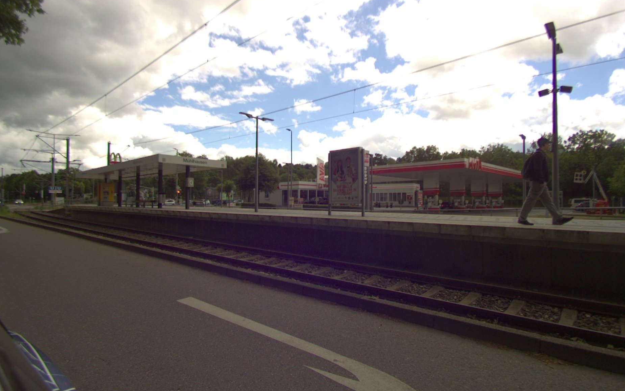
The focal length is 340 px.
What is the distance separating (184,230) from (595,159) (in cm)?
9472

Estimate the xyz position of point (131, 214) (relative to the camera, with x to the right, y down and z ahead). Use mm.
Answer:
(-9967, 1031, 18515)

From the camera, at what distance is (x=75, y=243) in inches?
441

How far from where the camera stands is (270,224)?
35.2ft

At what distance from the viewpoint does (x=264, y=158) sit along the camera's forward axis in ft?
154

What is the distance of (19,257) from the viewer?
28.3 ft

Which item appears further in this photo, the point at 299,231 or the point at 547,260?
the point at 299,231

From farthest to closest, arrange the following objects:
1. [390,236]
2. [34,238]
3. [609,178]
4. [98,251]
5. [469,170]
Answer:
[609,178], [469,170], [34,238], [98,251], [390,236]

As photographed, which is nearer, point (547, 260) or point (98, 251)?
point (547, 260)

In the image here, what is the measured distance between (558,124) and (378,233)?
468 centimetres

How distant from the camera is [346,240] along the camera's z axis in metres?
9.45

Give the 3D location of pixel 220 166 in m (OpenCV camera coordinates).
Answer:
(-5.38, -1.64, 19.70)

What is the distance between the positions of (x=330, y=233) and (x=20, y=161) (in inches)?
2368

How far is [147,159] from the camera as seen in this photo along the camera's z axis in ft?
59.2

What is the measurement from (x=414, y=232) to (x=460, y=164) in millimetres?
32855

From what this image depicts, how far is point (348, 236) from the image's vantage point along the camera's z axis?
9.43 metres

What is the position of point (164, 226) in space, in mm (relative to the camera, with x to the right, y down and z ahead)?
(-7503, 1496, 17087)

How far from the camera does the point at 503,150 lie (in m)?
77.8

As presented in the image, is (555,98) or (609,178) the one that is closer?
(555,98)

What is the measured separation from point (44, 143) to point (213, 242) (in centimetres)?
2823

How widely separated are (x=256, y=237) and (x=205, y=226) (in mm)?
3456

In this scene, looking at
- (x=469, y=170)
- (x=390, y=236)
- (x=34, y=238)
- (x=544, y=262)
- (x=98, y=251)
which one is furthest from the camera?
(x=469, y=170)

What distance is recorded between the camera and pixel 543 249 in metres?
6.41
